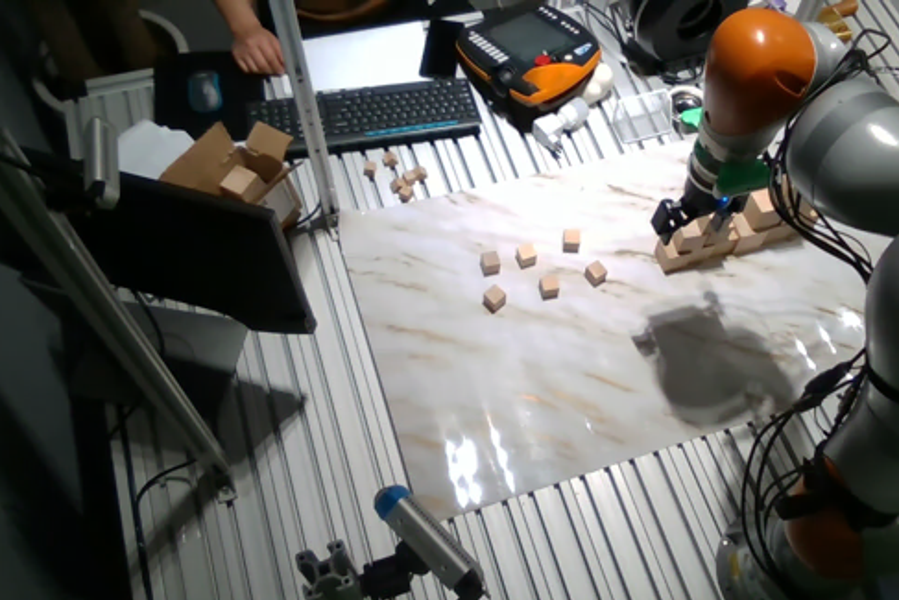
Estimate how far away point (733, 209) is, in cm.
130.5
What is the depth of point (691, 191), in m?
1.21
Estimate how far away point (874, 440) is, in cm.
88.0
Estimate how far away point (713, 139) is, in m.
1.09
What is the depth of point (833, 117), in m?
0.85
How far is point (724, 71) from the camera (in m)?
0.98
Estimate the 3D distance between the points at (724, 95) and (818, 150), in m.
0.19
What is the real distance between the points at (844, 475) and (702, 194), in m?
0.46
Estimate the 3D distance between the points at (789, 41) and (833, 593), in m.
0.65
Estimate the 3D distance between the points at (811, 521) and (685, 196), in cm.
51.0
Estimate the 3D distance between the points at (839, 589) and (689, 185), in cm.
58.1
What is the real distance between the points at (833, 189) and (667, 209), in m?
0.41
